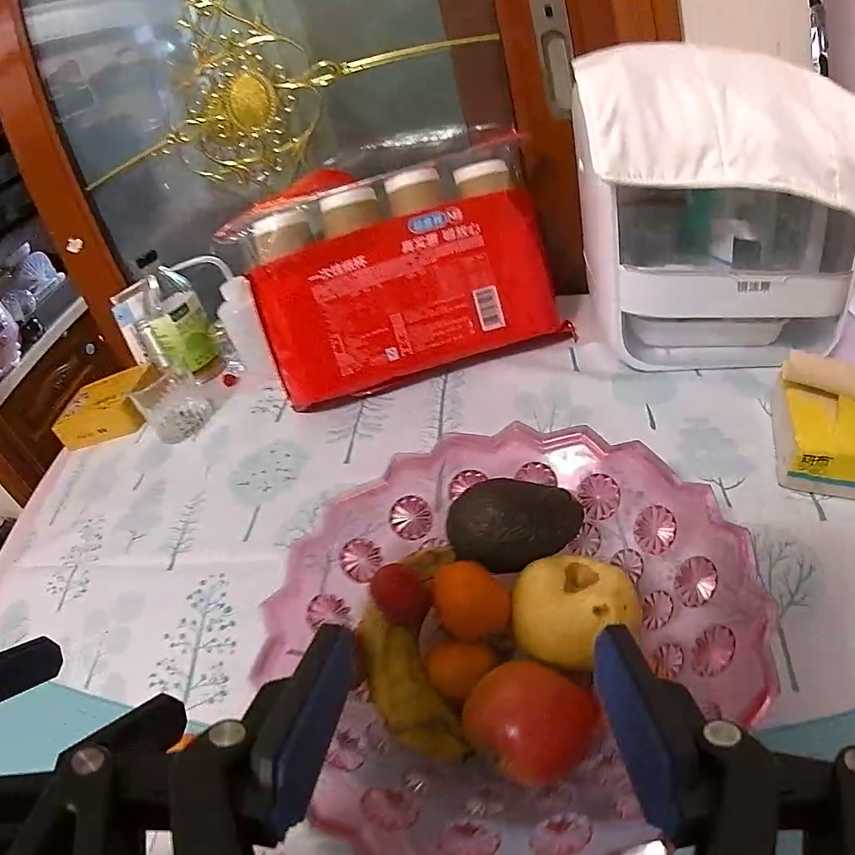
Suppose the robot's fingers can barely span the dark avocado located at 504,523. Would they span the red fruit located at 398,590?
Yes
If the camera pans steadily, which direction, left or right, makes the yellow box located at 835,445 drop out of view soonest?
Left
